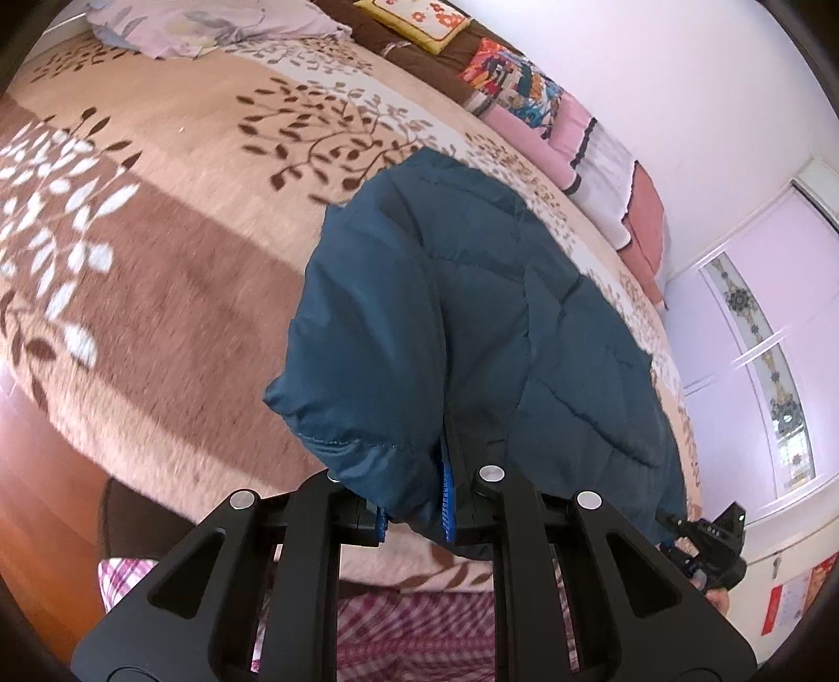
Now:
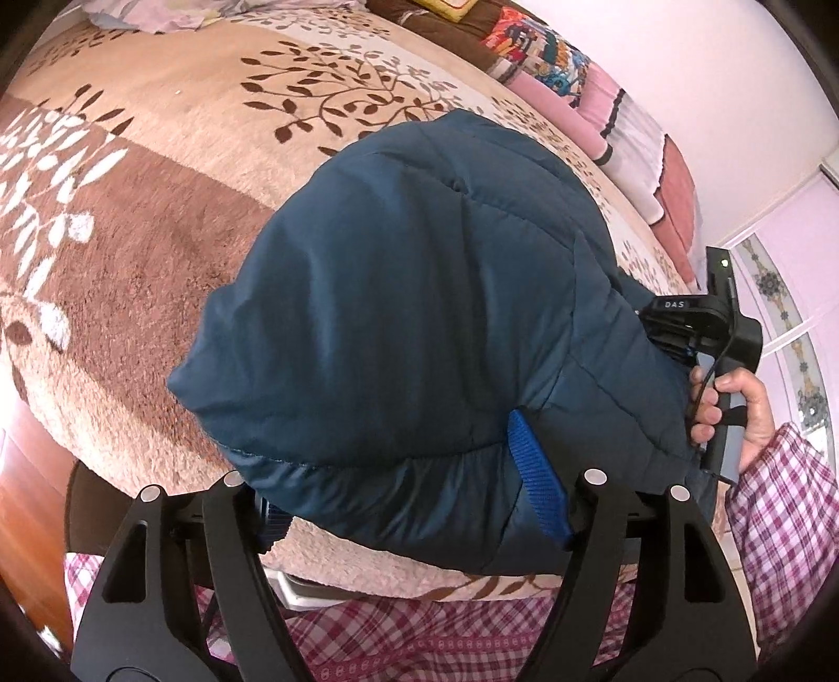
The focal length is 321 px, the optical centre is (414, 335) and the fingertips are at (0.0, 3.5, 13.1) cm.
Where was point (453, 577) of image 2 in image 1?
[428, 565]
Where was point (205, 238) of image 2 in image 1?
[216, 278]
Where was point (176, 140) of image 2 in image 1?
[184, 182]
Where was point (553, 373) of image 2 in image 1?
[514, 386]
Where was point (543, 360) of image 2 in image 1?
[504, 375]
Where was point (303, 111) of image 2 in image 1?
[293, 157]
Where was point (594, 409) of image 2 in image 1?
[552, 416]
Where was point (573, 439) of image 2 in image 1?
[533, 441]
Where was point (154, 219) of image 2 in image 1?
[171, 256]
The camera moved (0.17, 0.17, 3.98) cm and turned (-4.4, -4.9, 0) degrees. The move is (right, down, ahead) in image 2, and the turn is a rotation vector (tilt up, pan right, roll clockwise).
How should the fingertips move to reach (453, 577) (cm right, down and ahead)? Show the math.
In image 1: (428, 565)
Lens distortion: too large to triangulate
Depth ≈ 14.2 cm
Right of the camera ≈ 2.2 cm
Down from the camera ≈ 13.7 cm
Offset = (right, down, depth) − fingertips = (2.2, 13.7, 14.2) − (0.0, 3.5, 13.1) = (2.2, 10.2, 1.1) cm
Between the fingers? no
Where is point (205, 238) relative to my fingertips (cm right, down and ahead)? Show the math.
In image 1: (216, 278)
Lens distortion: too large to triangulate
Depth ≈ 13.7 cm
Right of the camera ≈ -11.0 cm
Down from the camera ≈ -5.1 cm
Offset = (right, down, depth) − fingertips = (-11.0, -5.1, 13.7) − (0.0, 3.5, 13.1) = (-11.0, -8.6, 0.6) cm
Between the fingers? no
